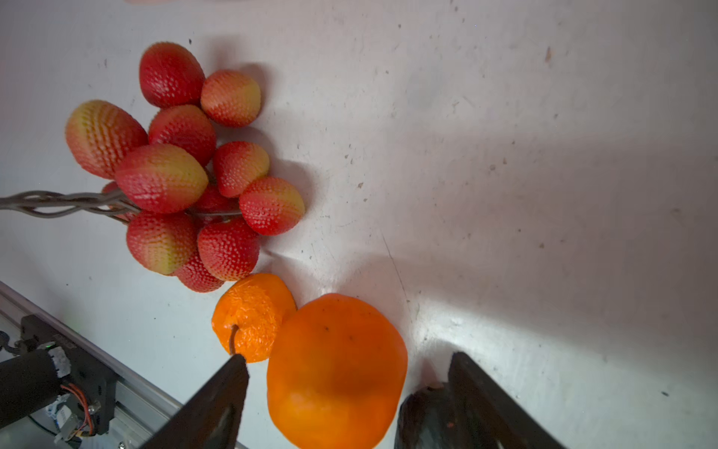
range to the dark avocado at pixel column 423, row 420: 12.6cm.
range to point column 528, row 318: 13.4cm.
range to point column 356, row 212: 16.5cm.
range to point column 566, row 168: 12.4cm.
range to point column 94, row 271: 28.8cm.
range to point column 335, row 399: 10.7cm.
